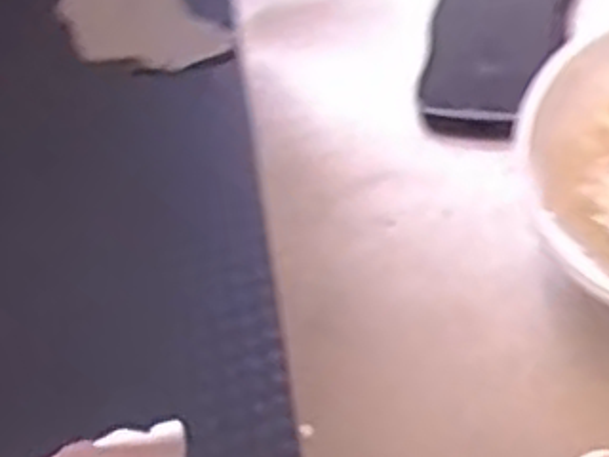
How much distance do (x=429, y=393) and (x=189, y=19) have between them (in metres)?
1.246

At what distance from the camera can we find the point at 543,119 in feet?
1.808

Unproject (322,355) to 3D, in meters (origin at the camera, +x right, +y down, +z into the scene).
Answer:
(0.011, 0.062, 0.573)

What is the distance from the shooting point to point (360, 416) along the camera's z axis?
55.7 centimetres

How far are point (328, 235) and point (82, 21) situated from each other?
1.136 meters

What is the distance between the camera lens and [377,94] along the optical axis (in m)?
0.635

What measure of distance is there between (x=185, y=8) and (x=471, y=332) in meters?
1.251

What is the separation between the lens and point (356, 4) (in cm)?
67.0

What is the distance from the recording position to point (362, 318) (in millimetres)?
570

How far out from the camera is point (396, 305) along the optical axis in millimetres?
568

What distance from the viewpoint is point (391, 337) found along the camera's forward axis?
22.11 inches

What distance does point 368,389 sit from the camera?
1.832 feet

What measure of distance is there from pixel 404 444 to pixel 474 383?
1.70 inches

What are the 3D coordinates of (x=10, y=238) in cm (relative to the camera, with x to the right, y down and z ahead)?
(-42.9, 0.9, 182.9)

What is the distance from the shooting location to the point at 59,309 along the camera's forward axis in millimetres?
1833

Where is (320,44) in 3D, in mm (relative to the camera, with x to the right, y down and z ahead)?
(9, -108, 658)
